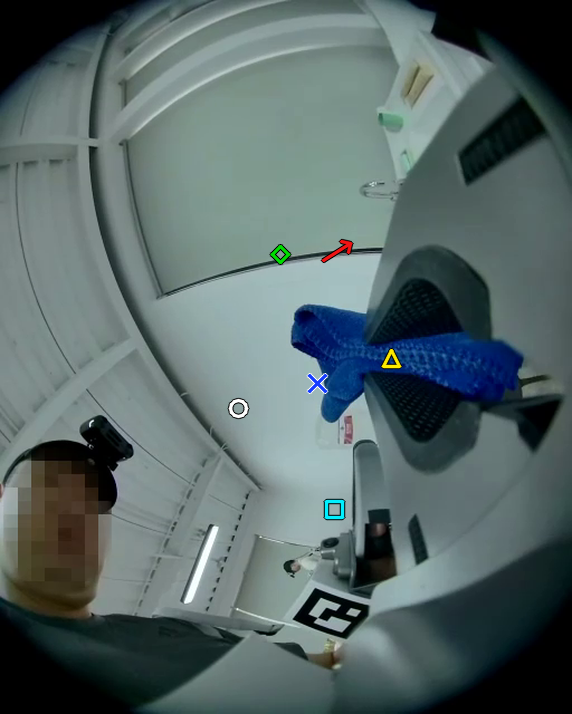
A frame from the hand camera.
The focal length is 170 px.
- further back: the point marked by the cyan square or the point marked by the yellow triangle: The point marked by the cyan square
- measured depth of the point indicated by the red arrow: 80.6 cm
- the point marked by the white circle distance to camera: 160.3 cm
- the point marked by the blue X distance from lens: 121.7 cm
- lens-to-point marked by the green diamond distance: 92.2 cm
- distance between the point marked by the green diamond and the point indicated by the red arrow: 40.9 cm
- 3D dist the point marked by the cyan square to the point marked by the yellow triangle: 392.3 cm
